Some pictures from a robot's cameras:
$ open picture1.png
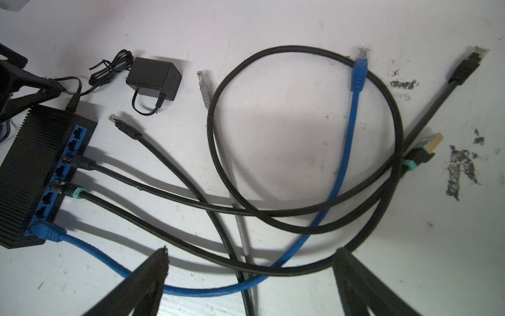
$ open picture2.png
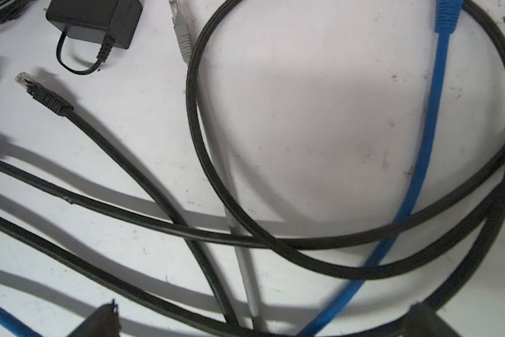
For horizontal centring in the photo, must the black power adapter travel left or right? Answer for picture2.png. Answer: right
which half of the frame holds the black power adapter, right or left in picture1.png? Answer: left
